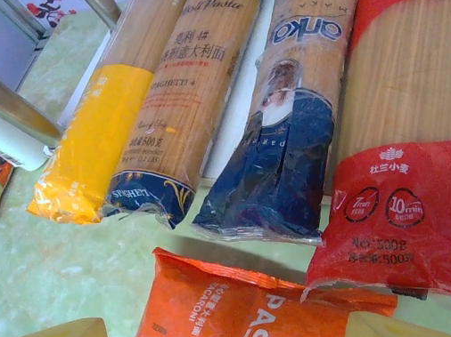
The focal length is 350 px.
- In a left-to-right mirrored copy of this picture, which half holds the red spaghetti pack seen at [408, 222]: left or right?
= left
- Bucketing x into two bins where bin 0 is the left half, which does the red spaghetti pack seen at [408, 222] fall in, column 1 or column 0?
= column 1
